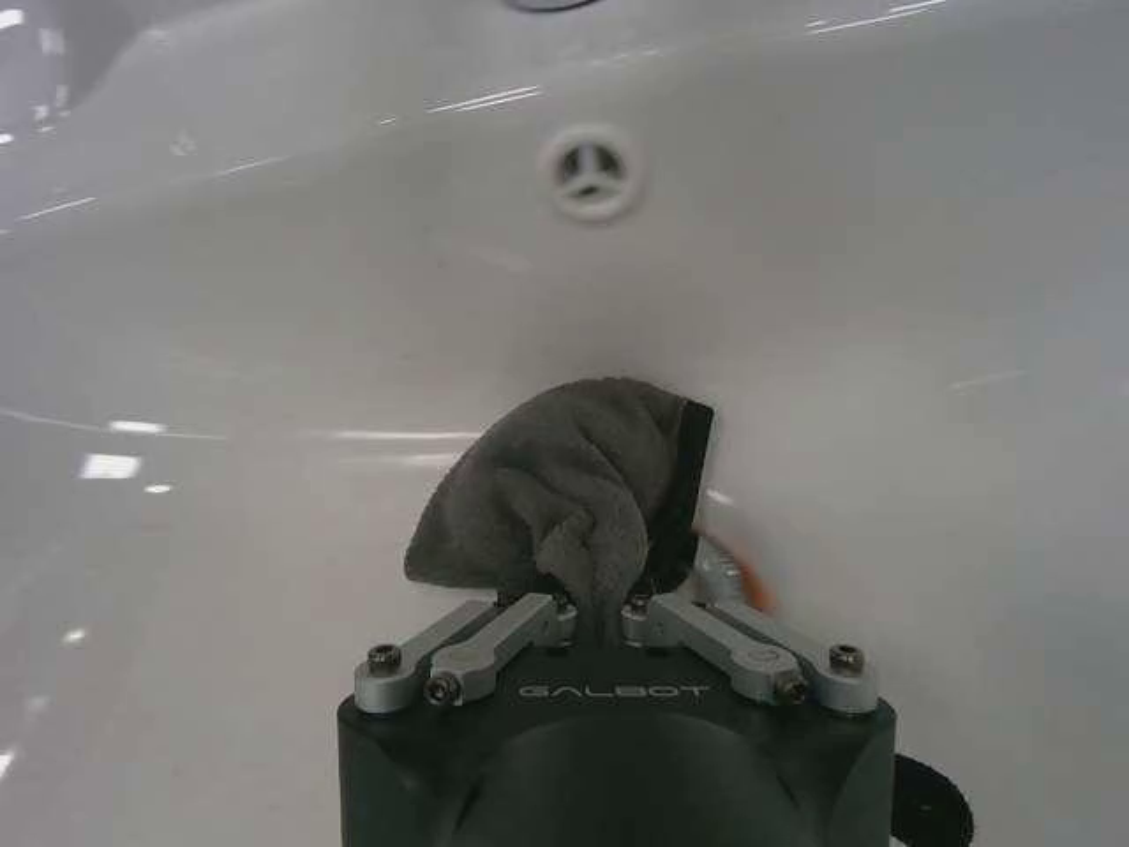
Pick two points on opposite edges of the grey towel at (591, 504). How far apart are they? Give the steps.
True size ≈ 7.8 cm
Opposite edges: (463, 456), (696, 544)
Size in pixels = √((696 − 463)² + (544 − 456)²) = 249 px
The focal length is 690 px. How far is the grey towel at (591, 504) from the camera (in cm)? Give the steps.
Distance = focal length × true size ÷ size in pixels = 690 × 7.8 ÷ 249 = 21.6 cm
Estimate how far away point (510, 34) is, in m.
0.191
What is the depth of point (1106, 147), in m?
0.166
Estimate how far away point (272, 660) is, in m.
0.248
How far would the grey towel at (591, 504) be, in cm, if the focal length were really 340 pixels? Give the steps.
Distance = focal length × true size ÷ size in pixels = 340 × 7.8 ÷ 249 = 10.7 cm
